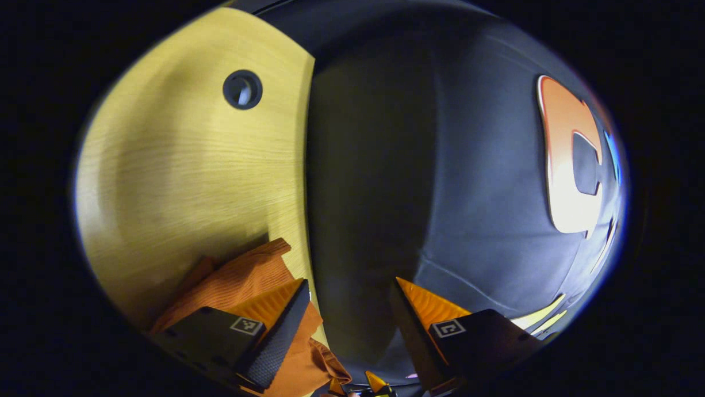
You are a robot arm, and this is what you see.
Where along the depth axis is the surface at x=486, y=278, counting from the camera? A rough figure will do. 6 inches
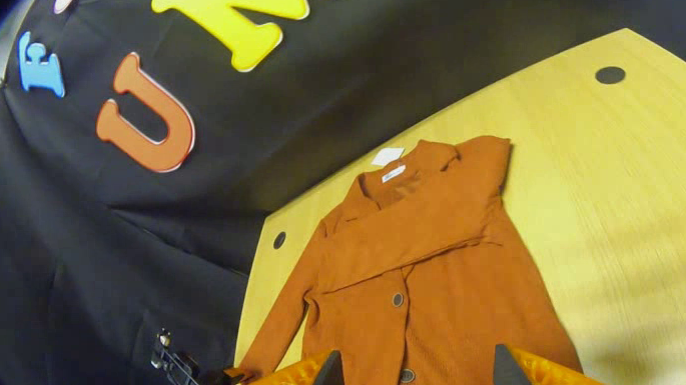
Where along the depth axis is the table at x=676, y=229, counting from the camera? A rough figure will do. 7 inches
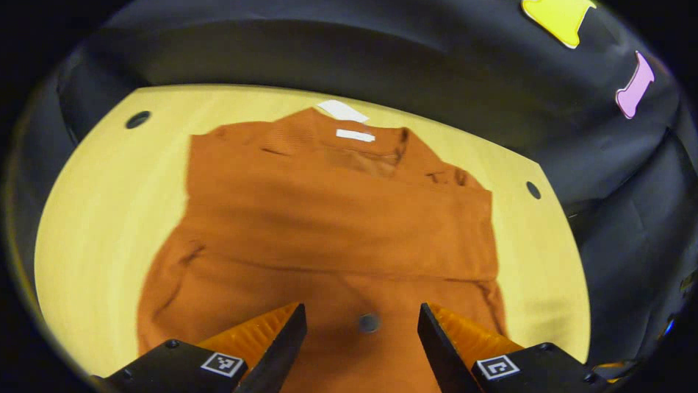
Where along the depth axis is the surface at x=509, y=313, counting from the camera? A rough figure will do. 9 inches
